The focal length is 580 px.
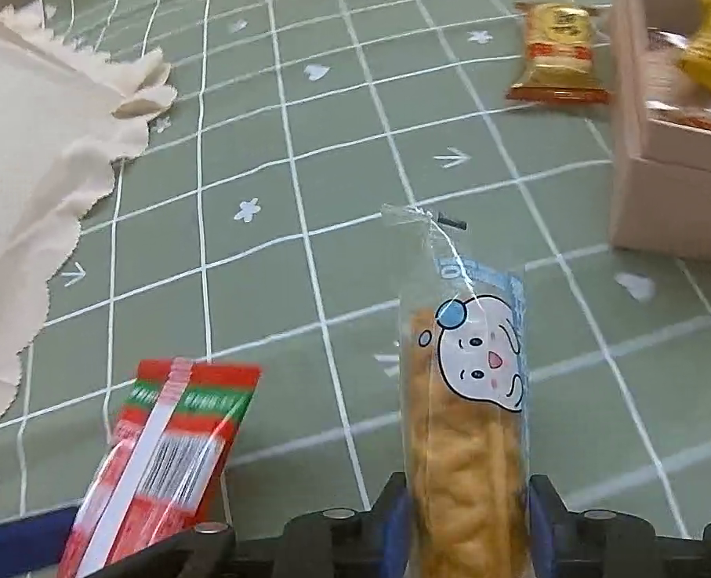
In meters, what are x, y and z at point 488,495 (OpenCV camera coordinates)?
(0.028, 0.044, 0.117)

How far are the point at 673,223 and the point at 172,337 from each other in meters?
0.215

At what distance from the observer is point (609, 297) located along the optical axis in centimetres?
21.7

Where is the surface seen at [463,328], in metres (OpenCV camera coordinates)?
(0.025, 0.009, 0.132)

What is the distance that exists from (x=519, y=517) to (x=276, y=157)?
231 mm

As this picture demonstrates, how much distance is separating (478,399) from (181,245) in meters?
0.194

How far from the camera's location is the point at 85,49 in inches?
17.00

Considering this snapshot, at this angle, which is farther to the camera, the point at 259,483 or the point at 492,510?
the point at 259,483

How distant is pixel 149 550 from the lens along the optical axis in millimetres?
83

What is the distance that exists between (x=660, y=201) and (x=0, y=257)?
31.8 cm

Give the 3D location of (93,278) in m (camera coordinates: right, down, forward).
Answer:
(-0.134, -0.008, 0.278)

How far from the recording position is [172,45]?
39.7 cm

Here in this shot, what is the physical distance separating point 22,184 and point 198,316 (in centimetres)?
14.7

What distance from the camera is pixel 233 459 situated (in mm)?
210

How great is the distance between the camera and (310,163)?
0.291 metres

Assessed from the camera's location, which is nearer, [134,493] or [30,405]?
[134,493]

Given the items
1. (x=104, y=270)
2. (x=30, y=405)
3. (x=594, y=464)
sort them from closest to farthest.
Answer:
(x=594, y=464) → (x=30, y=405) → (x=104, y=270)

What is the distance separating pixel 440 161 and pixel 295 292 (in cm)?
9.4

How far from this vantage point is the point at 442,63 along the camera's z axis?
322 mm

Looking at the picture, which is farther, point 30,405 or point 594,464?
point 30,405

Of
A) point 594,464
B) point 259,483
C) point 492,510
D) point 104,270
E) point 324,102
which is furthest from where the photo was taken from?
point 324,102

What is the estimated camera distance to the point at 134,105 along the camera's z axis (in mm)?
343

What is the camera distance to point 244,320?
0.803ft
